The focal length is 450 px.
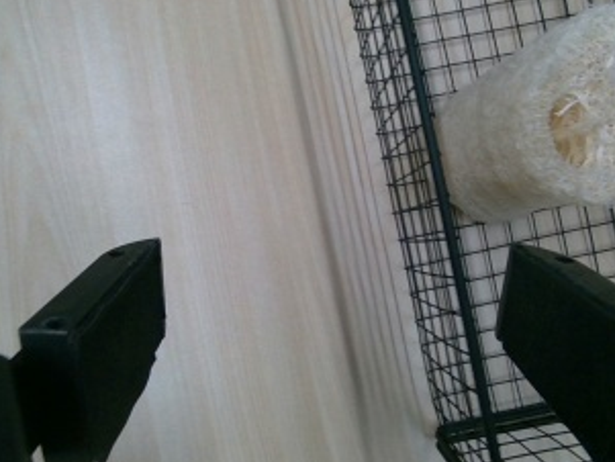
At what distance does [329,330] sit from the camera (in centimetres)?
21.8

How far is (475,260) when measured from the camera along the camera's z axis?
0.728 ft

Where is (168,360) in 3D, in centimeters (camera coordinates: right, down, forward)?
(-6.8, 6.3, 21.3)

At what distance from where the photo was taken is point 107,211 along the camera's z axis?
0.702ft

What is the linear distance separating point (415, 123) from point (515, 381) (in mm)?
136

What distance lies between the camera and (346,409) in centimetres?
21.7

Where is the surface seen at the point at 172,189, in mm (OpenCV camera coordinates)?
(-67, -21, 216)

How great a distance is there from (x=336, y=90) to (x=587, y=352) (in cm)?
17.5

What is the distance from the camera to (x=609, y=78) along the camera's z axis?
141 mm

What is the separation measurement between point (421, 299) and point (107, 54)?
0.197m

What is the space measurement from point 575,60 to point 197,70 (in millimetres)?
161

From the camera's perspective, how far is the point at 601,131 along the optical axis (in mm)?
145

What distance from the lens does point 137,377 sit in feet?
0.271

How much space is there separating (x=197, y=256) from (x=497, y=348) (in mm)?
154

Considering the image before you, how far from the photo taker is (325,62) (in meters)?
0.222

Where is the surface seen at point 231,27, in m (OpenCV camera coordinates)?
(-0.038, -0.102, 0.220)

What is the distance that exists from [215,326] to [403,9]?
0.157m

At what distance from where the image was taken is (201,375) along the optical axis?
21.4 centimetres
